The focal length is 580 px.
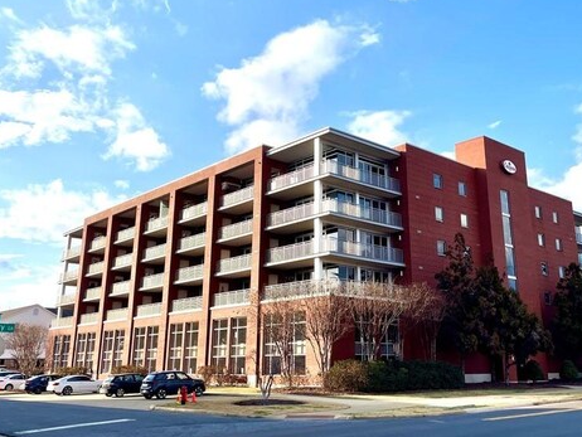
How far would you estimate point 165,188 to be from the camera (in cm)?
5300

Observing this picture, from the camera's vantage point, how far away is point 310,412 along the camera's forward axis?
2155cm

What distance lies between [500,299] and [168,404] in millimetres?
22441

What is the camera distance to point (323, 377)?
108 ft

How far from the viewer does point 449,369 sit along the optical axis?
35.0 m

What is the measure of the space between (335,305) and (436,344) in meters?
9.13

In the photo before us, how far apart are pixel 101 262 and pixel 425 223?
126 feet

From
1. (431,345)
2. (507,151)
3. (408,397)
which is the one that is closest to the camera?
(408,397)

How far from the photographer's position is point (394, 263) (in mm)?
39089

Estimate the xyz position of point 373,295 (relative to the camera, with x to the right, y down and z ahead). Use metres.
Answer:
(4.70, 4.35, 33.30)

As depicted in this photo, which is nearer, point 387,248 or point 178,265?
point 387,248

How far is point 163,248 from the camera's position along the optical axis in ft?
170

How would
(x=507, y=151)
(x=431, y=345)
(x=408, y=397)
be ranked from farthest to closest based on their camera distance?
(x=507, y=151) > (x=431, y=345) > (x=408, y=397)

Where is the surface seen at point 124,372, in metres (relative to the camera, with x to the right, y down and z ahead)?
(-13.15, 12.10, 47.48)

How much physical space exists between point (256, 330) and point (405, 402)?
1406 centimetres

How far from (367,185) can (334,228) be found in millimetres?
3670

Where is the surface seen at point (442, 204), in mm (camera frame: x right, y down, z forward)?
(11171, -1015, 42577)

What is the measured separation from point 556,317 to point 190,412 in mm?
34391

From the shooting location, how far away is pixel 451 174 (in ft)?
144

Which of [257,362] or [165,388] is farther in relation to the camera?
[257,362]

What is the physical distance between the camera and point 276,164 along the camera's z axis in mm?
43165

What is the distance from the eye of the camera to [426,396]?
1171 inches

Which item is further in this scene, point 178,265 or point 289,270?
point 178,265
